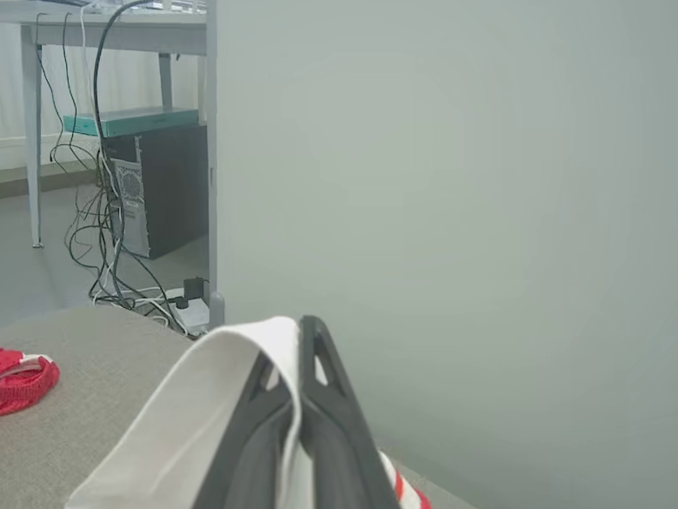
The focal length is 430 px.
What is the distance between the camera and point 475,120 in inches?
20.24

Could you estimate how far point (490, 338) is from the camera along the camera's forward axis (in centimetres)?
58.3

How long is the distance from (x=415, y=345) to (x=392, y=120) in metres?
0.323

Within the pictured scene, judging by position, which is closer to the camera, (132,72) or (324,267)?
(324,267)

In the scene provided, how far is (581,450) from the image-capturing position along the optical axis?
561 mm

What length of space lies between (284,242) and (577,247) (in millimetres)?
429

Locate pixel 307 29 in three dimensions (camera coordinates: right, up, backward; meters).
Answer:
(-0.045, 0.313, -0.593)

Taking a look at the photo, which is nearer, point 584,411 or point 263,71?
point 584,411

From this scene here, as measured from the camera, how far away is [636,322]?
19.26 inches

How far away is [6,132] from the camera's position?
1.490 meters

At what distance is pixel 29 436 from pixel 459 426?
0.547 m

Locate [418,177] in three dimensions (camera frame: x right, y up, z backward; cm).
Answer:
(10.2, 9.9, -57.2)

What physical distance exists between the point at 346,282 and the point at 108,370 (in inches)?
14.49

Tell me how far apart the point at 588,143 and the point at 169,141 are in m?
1.015

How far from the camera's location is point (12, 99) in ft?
4.810

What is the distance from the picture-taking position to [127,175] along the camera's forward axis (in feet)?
3.563

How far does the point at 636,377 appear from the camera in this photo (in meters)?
0.504

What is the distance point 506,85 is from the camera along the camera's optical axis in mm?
488

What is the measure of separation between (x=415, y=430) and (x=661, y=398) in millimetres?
327

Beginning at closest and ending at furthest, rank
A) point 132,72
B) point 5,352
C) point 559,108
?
point 5,352 < point 559,108 < point 132,72

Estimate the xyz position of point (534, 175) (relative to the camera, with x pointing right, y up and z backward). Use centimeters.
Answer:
(21.5, 8.8, -50.1)

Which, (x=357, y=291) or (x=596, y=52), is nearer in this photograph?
(x=596, y=52)

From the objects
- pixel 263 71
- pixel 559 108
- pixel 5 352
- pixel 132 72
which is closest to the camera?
pixel 5 352
